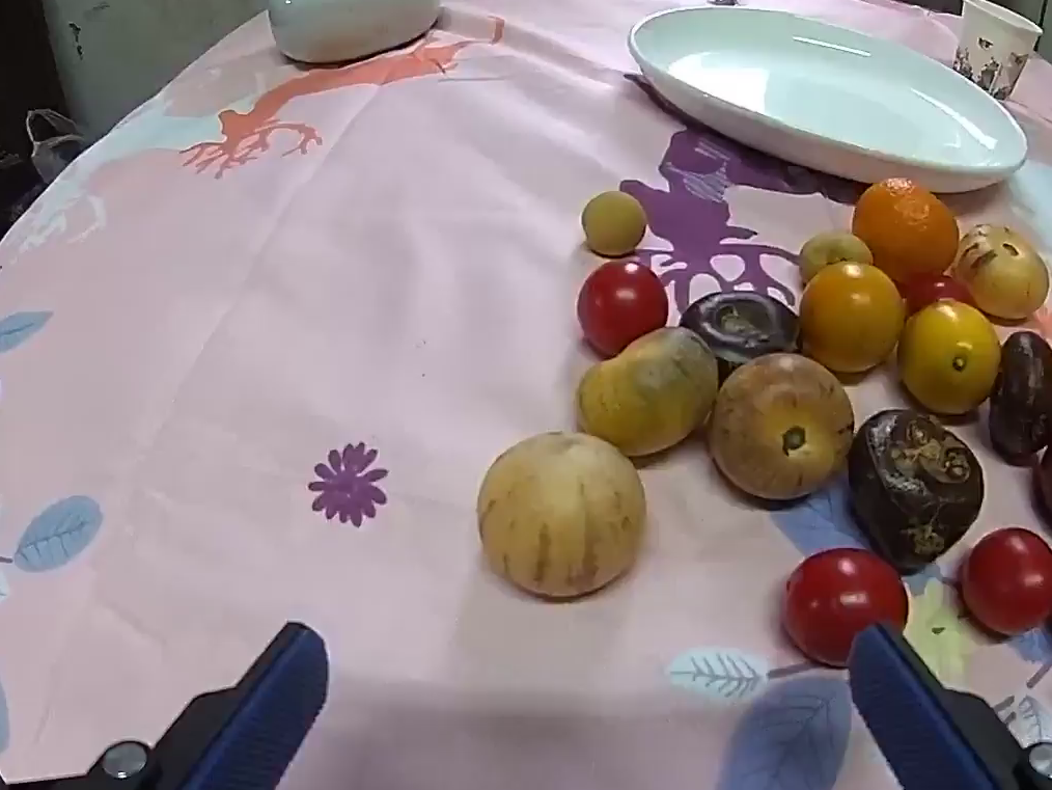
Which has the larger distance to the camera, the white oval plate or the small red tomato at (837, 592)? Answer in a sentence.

Looking at the white oval plate and the small red tomato at (837, 592), the one further back is the white oval plate.

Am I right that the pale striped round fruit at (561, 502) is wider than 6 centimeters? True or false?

false

